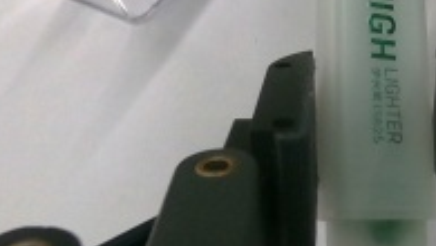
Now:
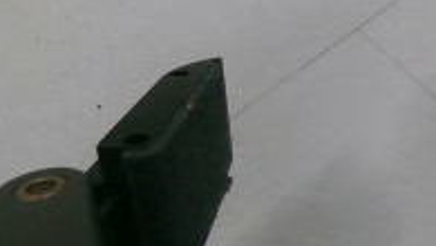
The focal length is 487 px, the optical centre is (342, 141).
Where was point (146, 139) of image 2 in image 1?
on the gripper
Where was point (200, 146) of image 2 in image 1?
on the gripper
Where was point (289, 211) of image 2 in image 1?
out of view
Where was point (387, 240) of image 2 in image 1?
out of view
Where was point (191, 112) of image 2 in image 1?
on the gripper
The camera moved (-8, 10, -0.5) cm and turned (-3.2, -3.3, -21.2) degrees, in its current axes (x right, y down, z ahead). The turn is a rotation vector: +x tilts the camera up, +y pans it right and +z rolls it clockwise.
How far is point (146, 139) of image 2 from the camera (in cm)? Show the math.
Match in image 1: it moves with the camera, so can't triangulate
Depth ≈ 7.7 cm
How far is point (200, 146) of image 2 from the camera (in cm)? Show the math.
Match in image 1: it moves with the camera, so can't triangulate
Depth ≈ 9.2 cm
